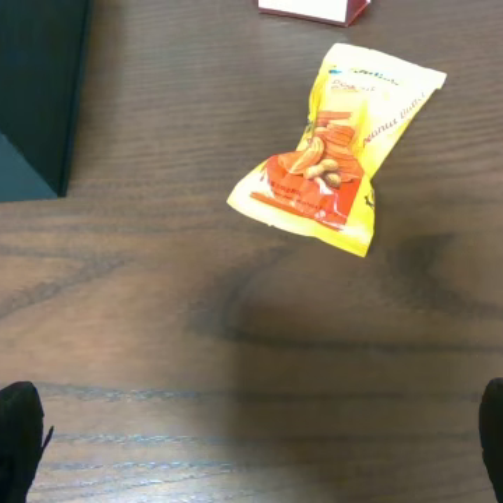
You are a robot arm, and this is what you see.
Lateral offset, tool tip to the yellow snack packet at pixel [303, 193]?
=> 0.8 in to the right
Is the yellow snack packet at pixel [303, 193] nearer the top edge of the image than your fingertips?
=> yes
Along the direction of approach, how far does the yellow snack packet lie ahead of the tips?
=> approximately 4.6 in
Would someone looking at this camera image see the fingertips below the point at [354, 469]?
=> no
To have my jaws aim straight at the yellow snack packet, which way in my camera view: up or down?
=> up
